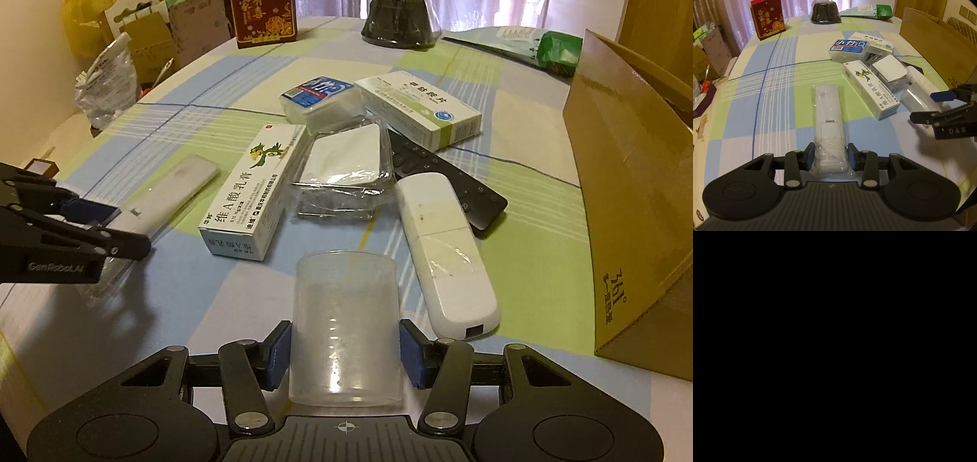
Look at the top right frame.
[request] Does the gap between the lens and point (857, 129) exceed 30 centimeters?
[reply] No.
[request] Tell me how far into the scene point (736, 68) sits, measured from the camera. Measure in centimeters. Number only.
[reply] 29.2
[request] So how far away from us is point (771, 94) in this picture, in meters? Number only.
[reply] 0.232
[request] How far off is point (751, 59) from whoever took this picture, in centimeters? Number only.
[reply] 31.1
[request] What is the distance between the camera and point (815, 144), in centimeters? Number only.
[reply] 15.1
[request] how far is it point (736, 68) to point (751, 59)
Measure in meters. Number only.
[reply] 0.054
